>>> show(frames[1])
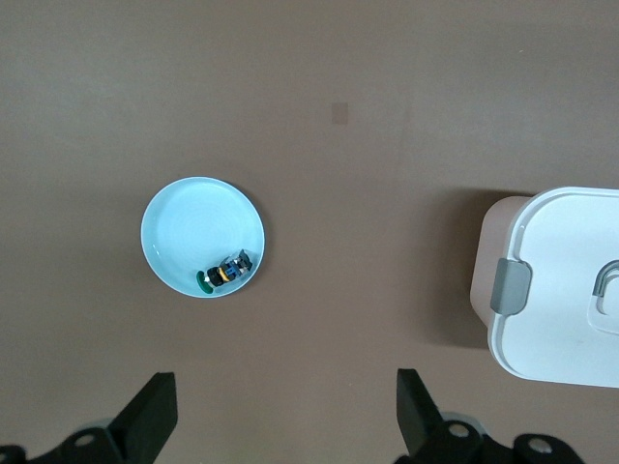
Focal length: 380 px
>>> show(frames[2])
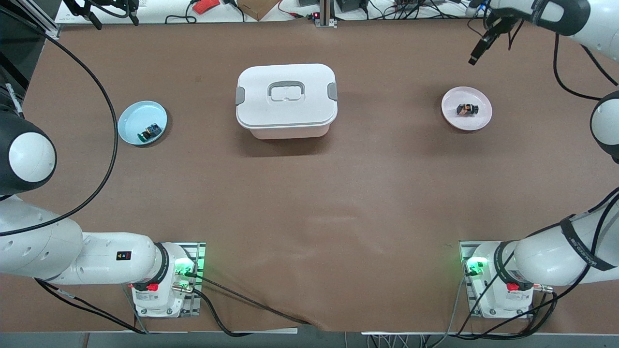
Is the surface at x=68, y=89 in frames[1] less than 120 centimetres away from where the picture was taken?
Yes

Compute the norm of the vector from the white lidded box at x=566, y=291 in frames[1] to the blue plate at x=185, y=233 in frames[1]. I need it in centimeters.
Best guess: 50.9 centimetres.

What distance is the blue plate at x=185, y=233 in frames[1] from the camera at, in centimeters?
Approximately 57.4 centimetres.

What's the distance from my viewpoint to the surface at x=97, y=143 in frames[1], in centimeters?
Close to 55.2 centimetres.

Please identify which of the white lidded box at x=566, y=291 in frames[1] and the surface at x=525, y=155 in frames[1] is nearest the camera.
the white lidded box at x=566, y=291 in frames[1]

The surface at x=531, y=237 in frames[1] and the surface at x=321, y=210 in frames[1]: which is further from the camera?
It's the surface at x=321, y=210 in frames[1].

